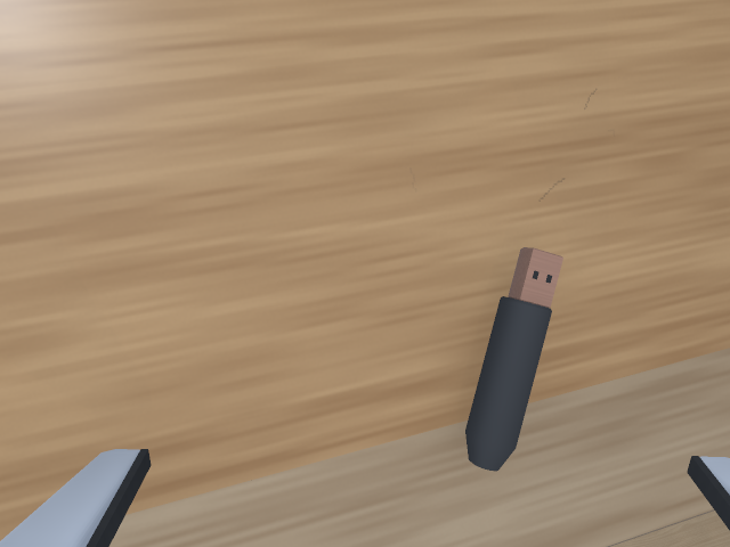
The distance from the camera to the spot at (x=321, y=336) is 12 cm.
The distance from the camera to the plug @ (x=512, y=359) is 12 cm.
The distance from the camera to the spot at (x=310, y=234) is 12 cm.
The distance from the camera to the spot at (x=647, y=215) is 14 cm.
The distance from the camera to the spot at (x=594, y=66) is 14 cm.
